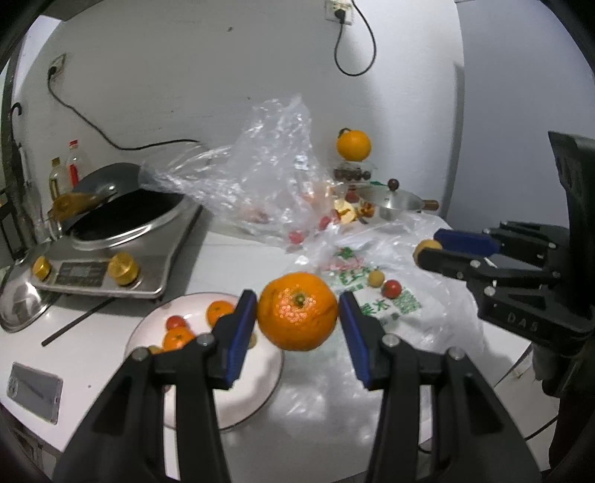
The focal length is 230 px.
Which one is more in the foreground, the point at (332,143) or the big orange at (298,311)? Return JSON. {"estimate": "big orange at (298,311)"}
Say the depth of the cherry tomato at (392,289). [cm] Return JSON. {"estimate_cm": 29.9}
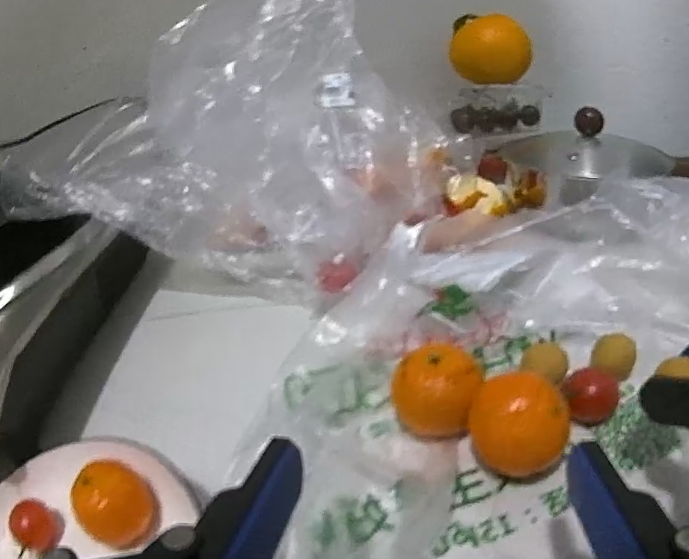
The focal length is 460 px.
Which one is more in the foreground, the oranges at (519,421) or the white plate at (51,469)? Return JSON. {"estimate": "oranges"}
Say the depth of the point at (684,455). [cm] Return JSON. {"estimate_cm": 15.7}
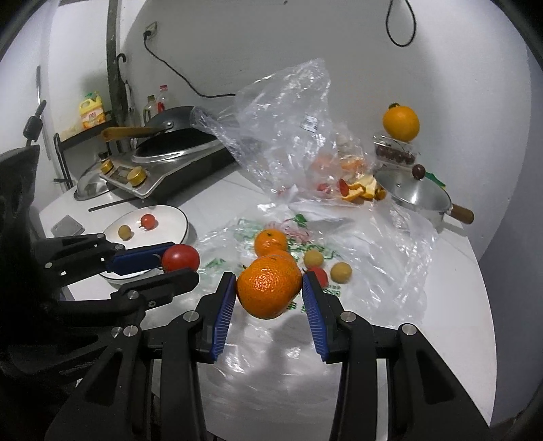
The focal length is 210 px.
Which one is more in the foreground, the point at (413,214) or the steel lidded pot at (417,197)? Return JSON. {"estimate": "point at (413,214)"}
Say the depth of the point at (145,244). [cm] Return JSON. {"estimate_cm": 30.2}
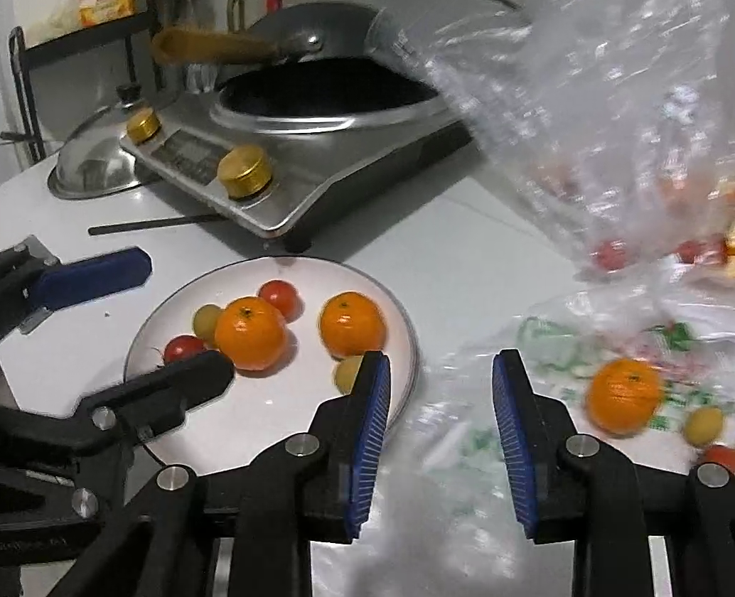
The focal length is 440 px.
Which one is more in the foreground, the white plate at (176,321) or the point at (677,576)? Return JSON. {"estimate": "point at (677,576)"}
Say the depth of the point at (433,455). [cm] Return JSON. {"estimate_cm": 22.2}
